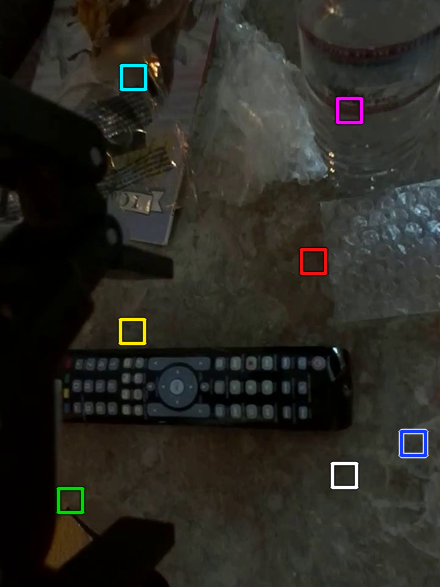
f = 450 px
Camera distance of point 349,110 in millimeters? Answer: 204 mm
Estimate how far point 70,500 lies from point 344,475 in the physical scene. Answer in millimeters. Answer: 186 mm
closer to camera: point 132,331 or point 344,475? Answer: point 344,475
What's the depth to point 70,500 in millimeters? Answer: 303 mm
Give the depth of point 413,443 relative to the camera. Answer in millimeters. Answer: 256 mm
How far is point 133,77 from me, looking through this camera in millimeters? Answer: 277 mm
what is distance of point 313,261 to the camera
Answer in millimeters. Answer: 292 mm
